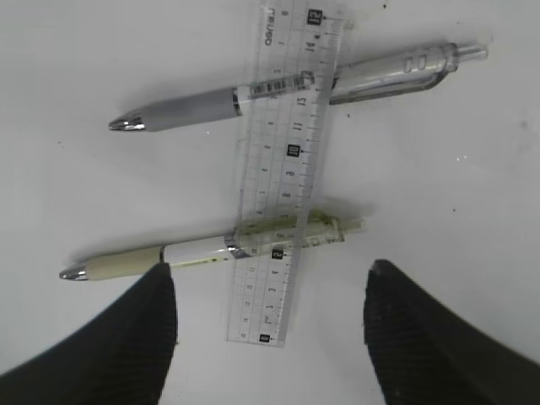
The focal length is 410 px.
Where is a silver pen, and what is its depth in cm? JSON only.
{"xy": [417, 71], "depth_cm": 15.6}
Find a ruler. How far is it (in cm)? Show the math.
Position in the image: (300, 29)
Edge pixels: (244, 167), (315, 176)
Span in pixels = √((315 − 244)² + (176 − 167)²) = 72 px
Physical span ≈ 3.0 cm
Depth = focal length × physical span / span in pixels = 410 × 3.0 / 72 = 17.1 cm
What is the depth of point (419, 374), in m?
0.08
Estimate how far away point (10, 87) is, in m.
0.18
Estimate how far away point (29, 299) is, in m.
0.22
